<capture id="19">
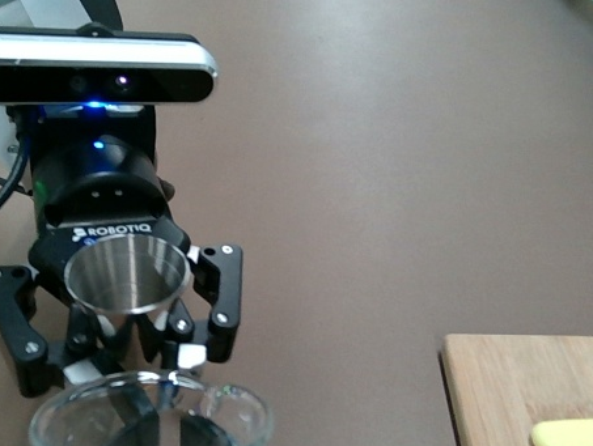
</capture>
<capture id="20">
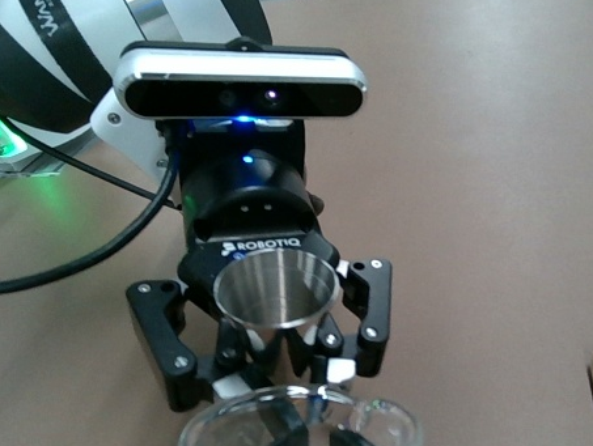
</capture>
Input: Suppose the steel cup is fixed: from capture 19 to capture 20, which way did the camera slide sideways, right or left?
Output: left
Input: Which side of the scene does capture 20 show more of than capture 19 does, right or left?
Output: left
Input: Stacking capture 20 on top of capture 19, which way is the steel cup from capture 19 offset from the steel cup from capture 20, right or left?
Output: left
